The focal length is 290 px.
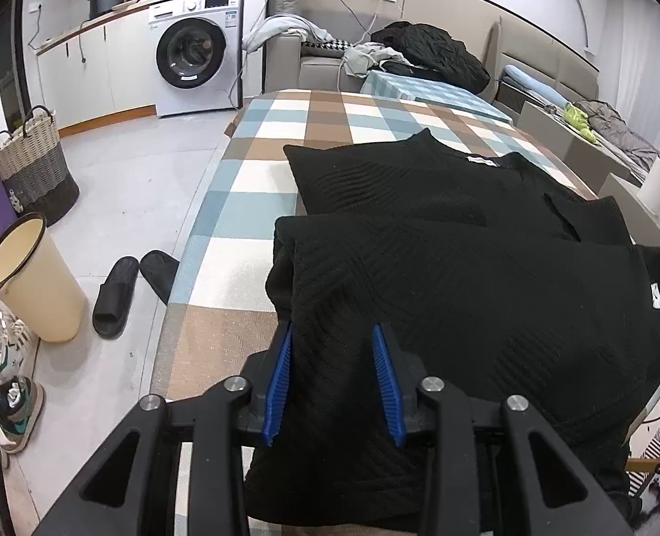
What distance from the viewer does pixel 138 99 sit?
5.308 feet

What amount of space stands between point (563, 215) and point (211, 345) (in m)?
0.438

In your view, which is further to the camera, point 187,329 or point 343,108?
point 343,108

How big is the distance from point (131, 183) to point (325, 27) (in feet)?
6.265

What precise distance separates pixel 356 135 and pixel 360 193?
210mm

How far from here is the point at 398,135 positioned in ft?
1.450

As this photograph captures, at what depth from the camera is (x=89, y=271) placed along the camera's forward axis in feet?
2.595

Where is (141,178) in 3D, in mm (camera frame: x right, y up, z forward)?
(-964, 445, 1196)

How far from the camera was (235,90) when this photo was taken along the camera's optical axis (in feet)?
5.620

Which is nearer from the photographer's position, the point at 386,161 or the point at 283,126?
the point at 386,161

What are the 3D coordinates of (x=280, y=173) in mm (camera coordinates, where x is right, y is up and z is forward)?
(-57, 109, 316)

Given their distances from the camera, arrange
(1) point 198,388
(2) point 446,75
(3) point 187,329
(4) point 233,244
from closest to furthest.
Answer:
(1) point 198,388 → (3) point 187,329 → (4) point 233,244 → (2) point 446,75

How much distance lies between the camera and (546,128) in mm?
860

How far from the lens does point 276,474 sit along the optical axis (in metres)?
0.091

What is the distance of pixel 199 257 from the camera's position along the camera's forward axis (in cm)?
22.1

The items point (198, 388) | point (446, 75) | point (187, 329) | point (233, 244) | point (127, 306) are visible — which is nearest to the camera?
point (198, 388)

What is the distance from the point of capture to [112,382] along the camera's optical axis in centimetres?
56.5

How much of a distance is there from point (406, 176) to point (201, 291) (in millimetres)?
231

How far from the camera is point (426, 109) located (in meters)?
0.594

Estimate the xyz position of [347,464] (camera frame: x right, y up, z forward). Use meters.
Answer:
(0.007, -0.078, 0.096)

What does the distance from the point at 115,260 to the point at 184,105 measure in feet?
4.906

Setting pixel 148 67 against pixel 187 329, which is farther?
pixel 148 67

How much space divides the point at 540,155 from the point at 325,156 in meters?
0.601
